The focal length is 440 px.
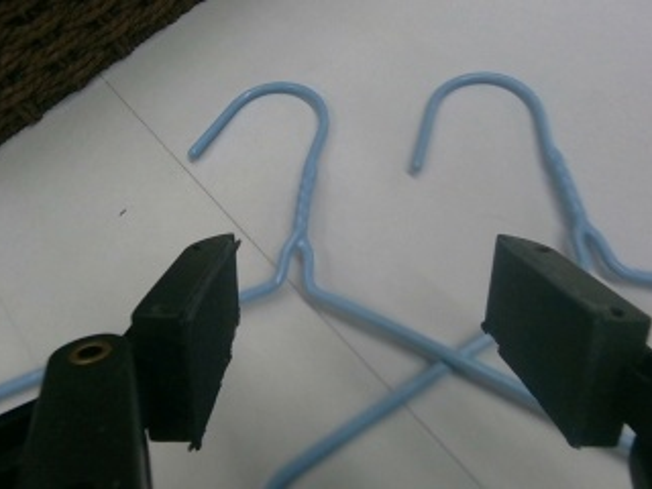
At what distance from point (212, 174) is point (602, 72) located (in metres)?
0.176

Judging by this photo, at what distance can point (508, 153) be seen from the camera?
183 millimetres

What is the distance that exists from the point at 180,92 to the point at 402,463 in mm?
184

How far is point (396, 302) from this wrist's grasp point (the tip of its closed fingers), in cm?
5.7

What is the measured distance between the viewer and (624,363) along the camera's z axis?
0.230 ft

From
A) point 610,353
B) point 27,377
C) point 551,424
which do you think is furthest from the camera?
point 27,377

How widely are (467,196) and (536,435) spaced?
0.089 metres

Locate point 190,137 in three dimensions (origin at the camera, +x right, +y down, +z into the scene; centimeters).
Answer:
(-6.1, -4.8, 19.9)

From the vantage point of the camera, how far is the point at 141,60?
0.718 feet

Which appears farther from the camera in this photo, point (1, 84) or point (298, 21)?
point (298, 21)

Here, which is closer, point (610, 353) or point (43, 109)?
point (610, 353)

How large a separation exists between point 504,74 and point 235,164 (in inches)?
4.95

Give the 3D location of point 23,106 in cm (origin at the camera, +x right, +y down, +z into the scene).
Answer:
(-13.7, -6.3, 19.9)

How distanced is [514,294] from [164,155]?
161 mm

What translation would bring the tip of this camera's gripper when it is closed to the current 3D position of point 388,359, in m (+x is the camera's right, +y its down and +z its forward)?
(0.014, 0.034, 0.044)

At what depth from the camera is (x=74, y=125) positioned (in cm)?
20.7

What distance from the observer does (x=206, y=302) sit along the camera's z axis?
0.077m

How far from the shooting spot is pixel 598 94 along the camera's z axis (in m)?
0.189

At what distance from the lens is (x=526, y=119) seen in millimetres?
188

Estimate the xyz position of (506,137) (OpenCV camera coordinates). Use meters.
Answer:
(0.075, -0.045, 0.185)

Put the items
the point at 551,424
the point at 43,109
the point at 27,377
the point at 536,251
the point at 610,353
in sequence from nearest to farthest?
the point at 610,353
the point at 536,251
the point at 551,424
the point at 27,377
the point at 43,109

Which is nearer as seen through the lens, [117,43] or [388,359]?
[388,359]

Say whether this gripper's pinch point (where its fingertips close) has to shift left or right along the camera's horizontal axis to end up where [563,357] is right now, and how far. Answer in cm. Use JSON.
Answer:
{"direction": "right", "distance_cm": 3.3}

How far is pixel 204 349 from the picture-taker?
0.076 meters

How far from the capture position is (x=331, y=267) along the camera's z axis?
0.562 ft

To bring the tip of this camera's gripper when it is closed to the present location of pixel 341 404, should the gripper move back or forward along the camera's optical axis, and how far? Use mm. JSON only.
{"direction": "forward", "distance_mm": 40}
